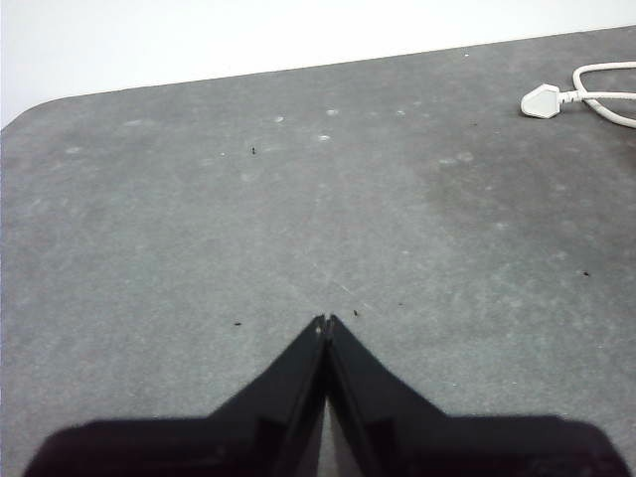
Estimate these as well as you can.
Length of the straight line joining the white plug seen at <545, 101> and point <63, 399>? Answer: around 49.0 centimetres
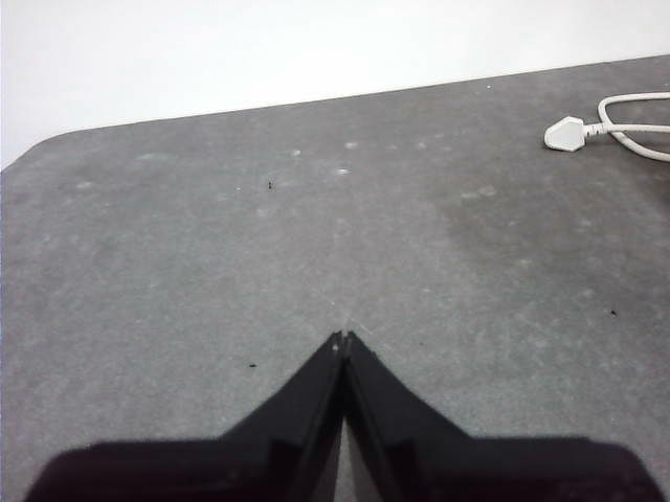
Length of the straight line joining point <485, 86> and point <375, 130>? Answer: around 21.2 centimetres
